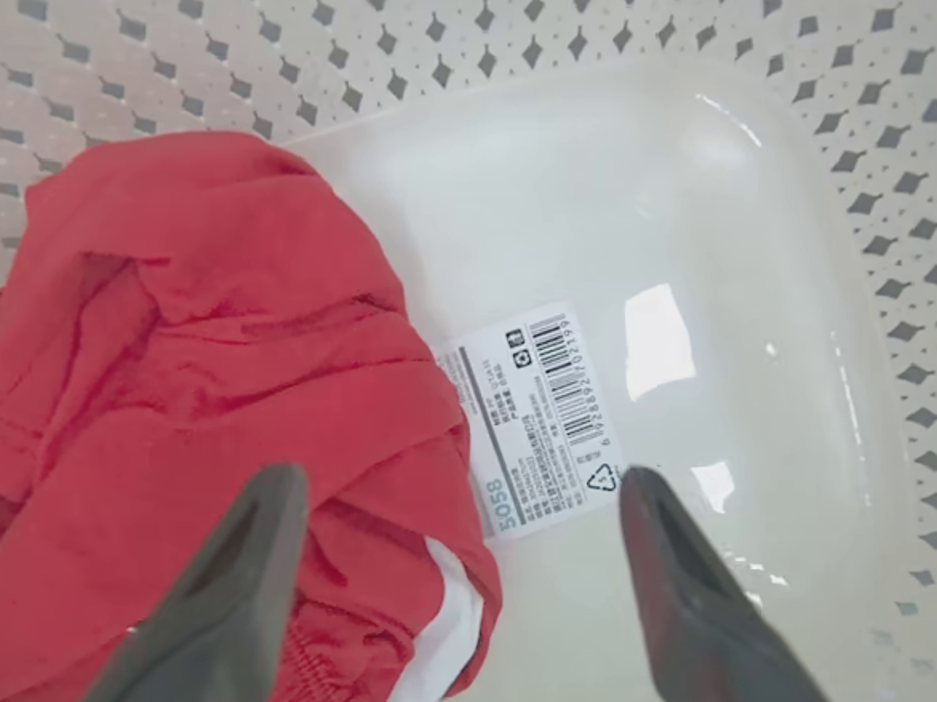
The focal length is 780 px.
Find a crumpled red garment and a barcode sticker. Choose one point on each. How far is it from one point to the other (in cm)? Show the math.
Crumpled red garment: pixel (183, 381), depth ≈ 17.6 cm
Barcode sticker: pixel (531, 421), depth ≈ 25.9 cm
Gap across the image ≈ 8.7 cm
Depth gap = 25.9 - 17.6 = 8.3 cm
Total distance = √(gap across the image² + depth gap²) = √(8.7² + 8.3²) = 12.0 cm
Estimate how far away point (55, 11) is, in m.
0.162
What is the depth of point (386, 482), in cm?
18.8
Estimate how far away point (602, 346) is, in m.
0.258
